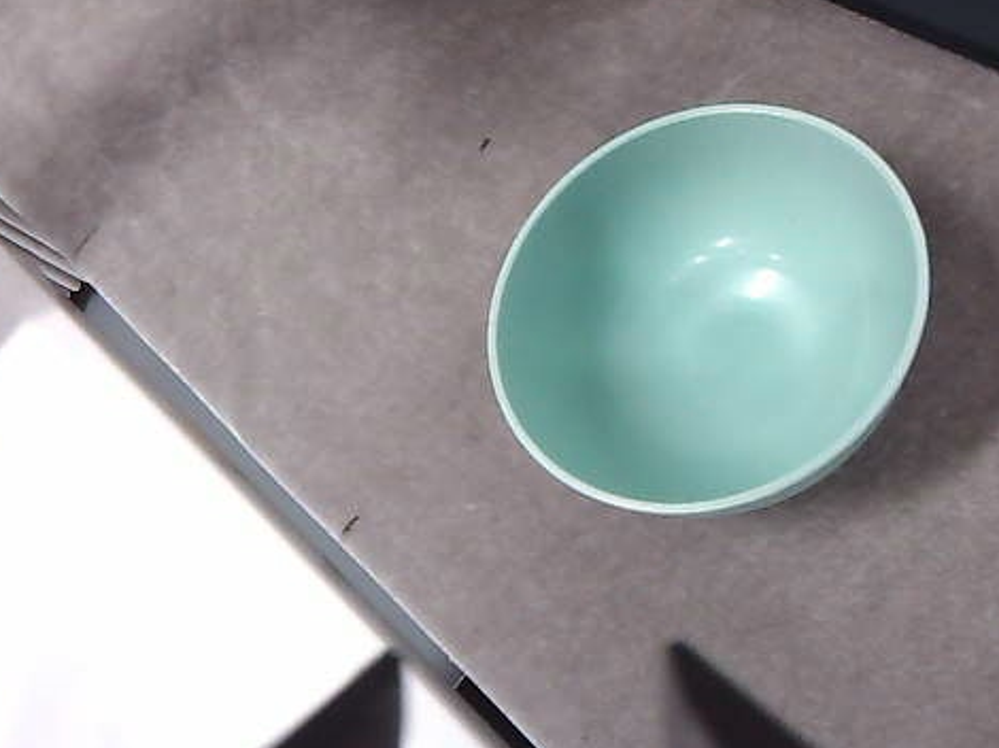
**Question:** How far off is the teal bowl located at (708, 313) from the fingertips in each gripper direction?
**Answer:** right by 5.8 centimetres, up by 0.0 centimetres and forward by 20.1 centimetres

